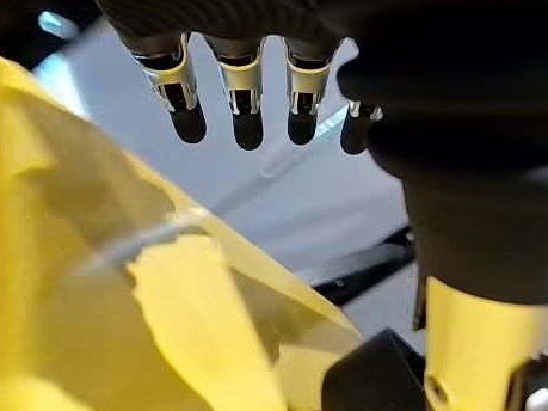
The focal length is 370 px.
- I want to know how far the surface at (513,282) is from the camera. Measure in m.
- 0.06 m
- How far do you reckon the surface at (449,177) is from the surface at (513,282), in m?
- 0.02 m
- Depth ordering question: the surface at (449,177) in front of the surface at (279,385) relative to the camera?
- yes
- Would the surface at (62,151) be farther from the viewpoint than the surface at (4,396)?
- yes
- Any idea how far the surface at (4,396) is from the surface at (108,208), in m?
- 0.07 m
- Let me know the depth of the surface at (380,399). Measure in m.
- 0.13 m
